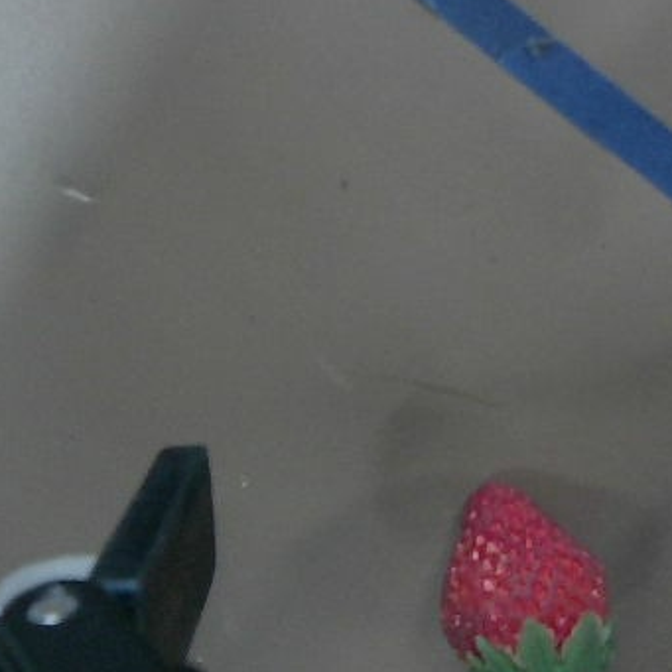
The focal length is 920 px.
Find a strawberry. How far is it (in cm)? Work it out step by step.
Location: (525, 615)
Edge pixels: (468, 661), (575, 542)
Apparent size = sqrt((575 - 468)^2 + (661 - 542)^2) = 160 px
Physical size ≈ 3.0 cm
Depth = focal length * physical size / apparent size = 920 * 3.0 / 160 = 17.2 cm
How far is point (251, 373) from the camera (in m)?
0.182
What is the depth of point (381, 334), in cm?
17.9
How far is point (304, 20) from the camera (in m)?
0.165
